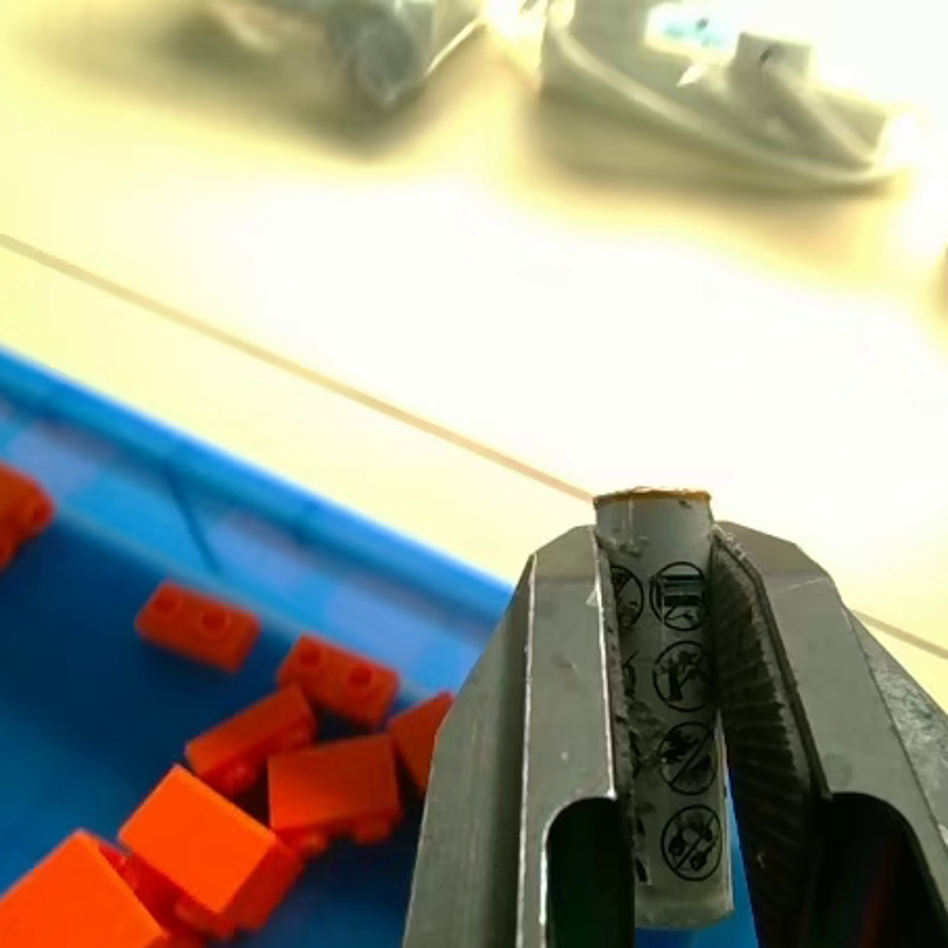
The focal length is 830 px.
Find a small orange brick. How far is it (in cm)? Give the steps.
Pixel: (333, 788)
Edge pixels: (270, 807), (397, 784)
Apparent size = sqrt((397 - 270)^2 + (807 - 784)^2) = 129 px
Real size: about 3.0 cm
Depth = focal length * real size / apparent size = 830 * 3.0 / 129 = 19.3 cm
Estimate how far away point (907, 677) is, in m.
0.067
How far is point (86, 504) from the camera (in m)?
0.256
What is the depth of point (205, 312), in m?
0.312
